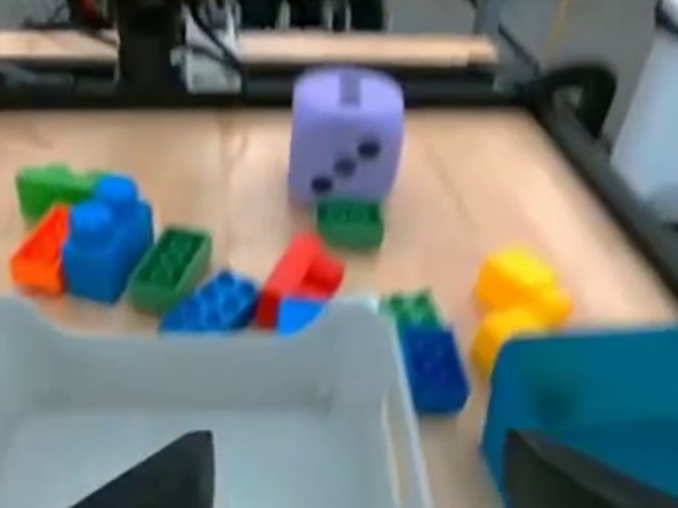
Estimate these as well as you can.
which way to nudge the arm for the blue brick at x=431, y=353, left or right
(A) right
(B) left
A
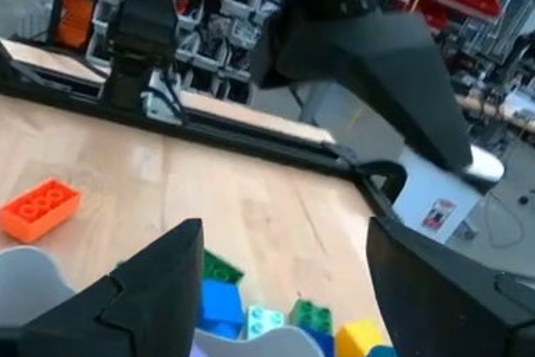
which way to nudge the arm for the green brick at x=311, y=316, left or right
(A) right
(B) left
A
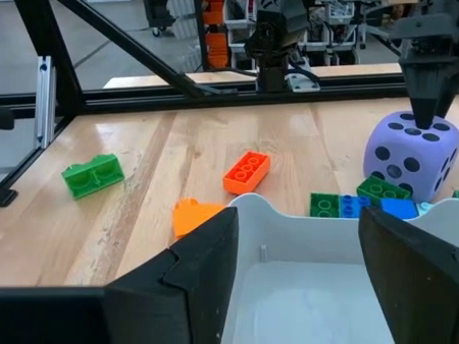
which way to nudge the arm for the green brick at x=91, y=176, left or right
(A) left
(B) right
A
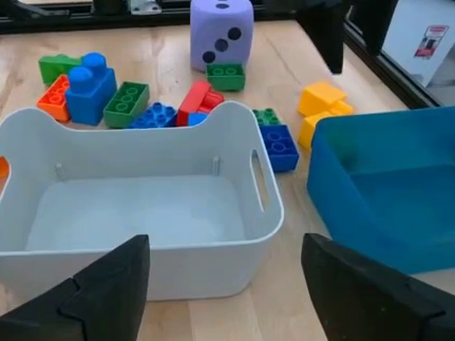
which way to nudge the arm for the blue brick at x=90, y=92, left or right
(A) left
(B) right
A
